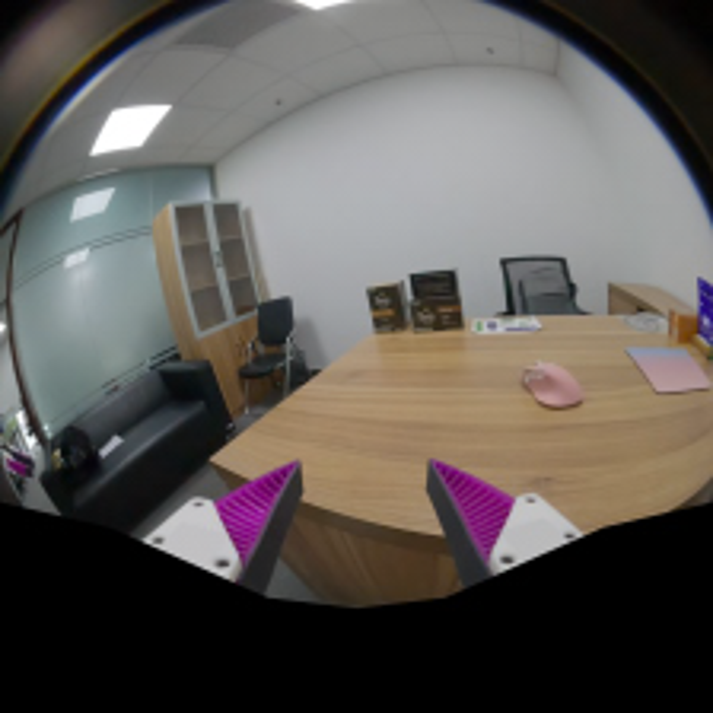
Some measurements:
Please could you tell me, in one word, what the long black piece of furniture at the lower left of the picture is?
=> Sofa
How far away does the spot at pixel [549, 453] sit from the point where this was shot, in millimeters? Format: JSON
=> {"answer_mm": 249}
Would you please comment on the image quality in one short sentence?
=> The image is slightly blurry, with strong fisheye distortion and dark edges.
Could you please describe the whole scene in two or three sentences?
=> This is an office with white walls and a large wooden desk that holds several items, including two dark boxes or stands near its far edge. Along the left side there is black seating, a tall wooden cabinet and a frosted glass partition. Two gripper fingers with purple ridged inner surfaces reach in from the bottom of the view.
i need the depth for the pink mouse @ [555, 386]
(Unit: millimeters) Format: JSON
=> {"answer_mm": 326}
